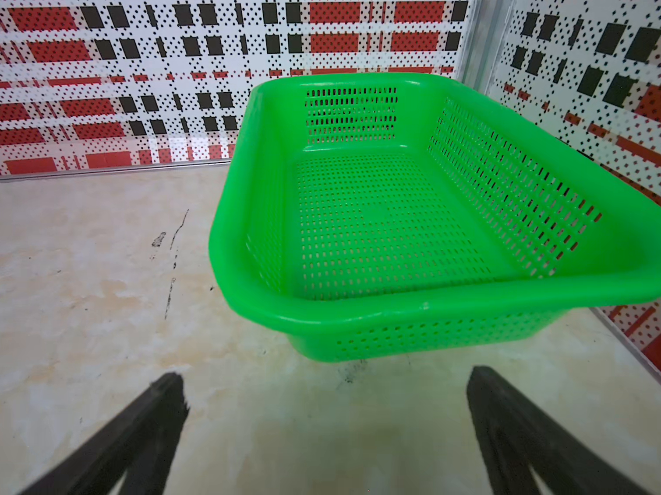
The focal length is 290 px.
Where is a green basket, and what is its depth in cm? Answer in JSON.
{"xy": [415, 226], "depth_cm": 30.5}
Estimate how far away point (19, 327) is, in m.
0.231
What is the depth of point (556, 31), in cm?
31.6
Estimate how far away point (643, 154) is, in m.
0.248
